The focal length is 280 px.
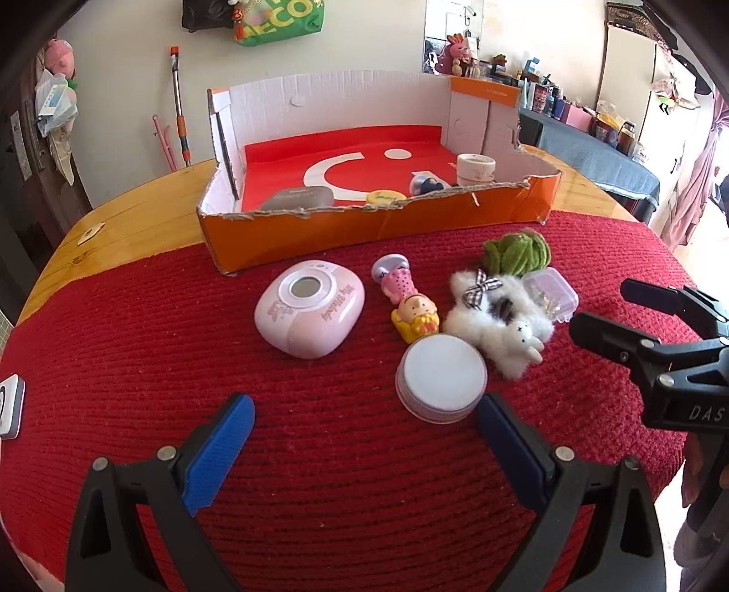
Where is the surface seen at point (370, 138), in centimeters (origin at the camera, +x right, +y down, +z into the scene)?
(0.7, -22.7, 30.5)

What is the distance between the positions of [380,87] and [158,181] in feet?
1.214

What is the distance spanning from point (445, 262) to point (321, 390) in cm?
11.2

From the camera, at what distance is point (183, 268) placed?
0.173 meters

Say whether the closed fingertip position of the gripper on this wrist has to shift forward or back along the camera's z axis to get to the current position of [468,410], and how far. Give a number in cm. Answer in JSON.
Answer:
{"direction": "back", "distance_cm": 2.3}

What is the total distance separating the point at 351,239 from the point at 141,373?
0.502ft

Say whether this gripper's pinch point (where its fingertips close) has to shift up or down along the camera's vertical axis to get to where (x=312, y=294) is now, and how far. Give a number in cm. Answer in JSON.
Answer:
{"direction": "up", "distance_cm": 4.5}

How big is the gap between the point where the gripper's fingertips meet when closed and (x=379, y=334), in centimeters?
2.8

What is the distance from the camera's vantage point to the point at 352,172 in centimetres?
26.1

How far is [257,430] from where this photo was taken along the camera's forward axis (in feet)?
0.353

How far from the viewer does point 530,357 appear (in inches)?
4.44

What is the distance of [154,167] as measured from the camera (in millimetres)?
900

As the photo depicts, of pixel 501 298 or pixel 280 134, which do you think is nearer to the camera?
pixel 501 298

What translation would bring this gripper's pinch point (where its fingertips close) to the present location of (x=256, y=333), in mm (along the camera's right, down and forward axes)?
(-57, -26, 9)

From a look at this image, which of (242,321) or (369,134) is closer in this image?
(242,321)

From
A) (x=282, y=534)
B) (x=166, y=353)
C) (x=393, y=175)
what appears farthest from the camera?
(x=393, y=175)

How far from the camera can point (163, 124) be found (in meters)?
0.762

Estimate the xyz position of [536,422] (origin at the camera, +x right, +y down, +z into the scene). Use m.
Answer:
(0.081, 0.050, 0.108)

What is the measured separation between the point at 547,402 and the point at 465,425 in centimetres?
4.8

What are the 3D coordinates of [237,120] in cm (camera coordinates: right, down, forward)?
(-14.5, -22.3, 23.6)

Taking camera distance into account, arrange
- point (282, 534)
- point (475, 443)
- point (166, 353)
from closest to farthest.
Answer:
point (282, 534) → point (475, 443) → point (166, 353)

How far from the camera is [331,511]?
0.088m

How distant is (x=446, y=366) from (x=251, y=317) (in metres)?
0.104

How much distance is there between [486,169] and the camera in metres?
0.205

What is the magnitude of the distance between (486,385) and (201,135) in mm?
1364

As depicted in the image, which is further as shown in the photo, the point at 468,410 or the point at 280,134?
the point at 280,134

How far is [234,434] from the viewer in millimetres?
89
